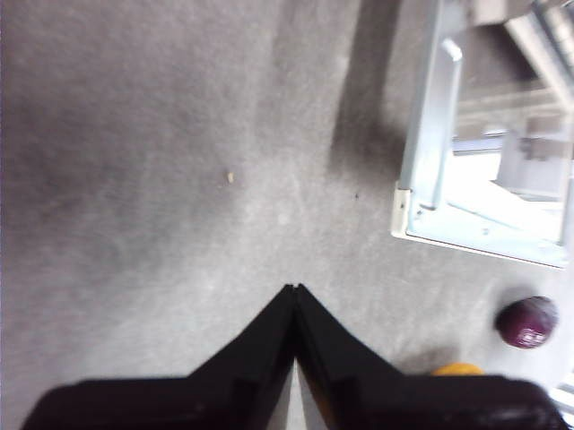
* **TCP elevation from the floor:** 0.052 metres
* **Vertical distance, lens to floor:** 0.134 metres
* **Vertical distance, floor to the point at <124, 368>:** 0.000 metres
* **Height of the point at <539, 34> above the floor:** 0.040 metres
